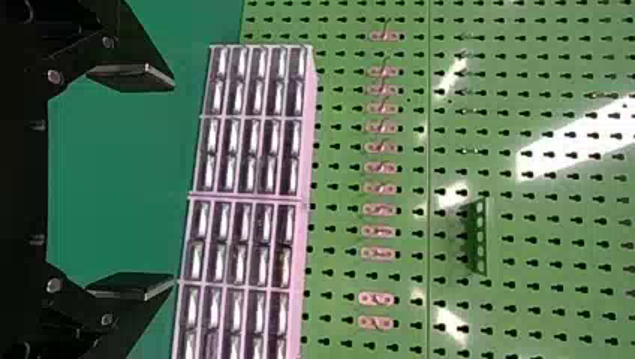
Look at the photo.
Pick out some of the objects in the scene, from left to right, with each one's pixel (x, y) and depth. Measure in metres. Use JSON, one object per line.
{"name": "silver metal part", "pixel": [192, 292], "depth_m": 0.596}
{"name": "silver metal part", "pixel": [196, 252], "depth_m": 0.607}
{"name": "silver metal part", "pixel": [216, 293], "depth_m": 0.593}
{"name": "silver metal part", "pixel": [220, 250], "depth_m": 0.604}
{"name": "silver metal part", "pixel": [225, 208], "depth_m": 0.622}
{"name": "silver metal part", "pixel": [231, 169], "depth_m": 0.636}
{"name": "silver metal part", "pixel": [235, 325], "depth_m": 0.581}
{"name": "silver metal part", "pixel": [241, 252], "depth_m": 0.601}
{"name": "silver metal part", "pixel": [246, 223], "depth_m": 0.611}
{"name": "silver metal part", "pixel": [250, 171], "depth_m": 0.632}
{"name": "silver metal part", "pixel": [259, 317], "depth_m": 0.580}
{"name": "silver metal part", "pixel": [264, 253], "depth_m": 0.597}
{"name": "silver metal part", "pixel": [268, 211], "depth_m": 0.611}
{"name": "silver metal part", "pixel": [285, 278], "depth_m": 0.589}
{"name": "silver metal part", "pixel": [289, 229], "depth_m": 0.602}
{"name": "silver metal part", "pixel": [295, 139], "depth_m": 0.635}
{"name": "green pegboard", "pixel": [500, 228], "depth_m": 0.720}

